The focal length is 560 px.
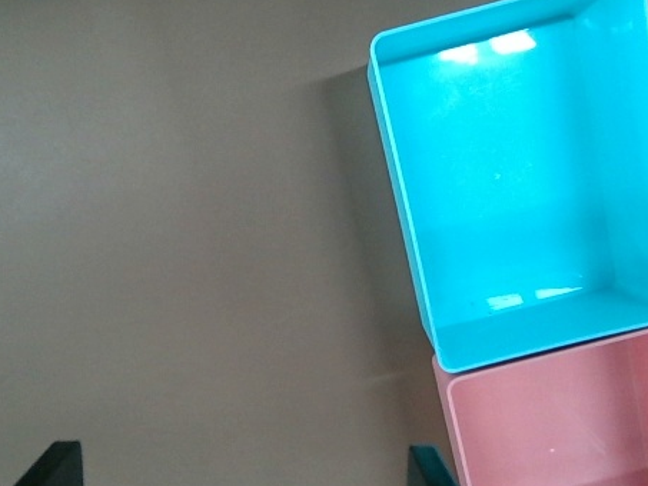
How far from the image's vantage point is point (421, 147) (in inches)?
23.62

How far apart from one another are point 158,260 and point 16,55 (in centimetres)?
26.1

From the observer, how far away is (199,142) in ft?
1.920

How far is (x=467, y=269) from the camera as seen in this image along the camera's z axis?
2.041ft

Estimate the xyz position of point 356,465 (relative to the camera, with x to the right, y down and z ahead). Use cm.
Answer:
(3.8, 26.2, 64.9)

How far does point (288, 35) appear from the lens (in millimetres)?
576

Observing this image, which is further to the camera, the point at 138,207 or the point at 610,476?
the point at 610,476

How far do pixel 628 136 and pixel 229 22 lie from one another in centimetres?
41.2

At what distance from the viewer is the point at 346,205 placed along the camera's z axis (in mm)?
605

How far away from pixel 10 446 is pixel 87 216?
29.3 cm

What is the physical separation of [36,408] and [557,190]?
0.635m

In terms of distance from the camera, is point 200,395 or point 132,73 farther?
point 200,395

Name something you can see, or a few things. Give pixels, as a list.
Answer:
- blue bin (412, 227)

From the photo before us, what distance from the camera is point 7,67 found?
0.561 metres

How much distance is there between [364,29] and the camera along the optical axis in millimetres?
581

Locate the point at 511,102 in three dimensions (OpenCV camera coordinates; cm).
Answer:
(19.7, -14.8, 60.0)

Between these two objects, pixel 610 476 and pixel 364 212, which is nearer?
pixel 364 212

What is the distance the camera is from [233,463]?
2.096 feet
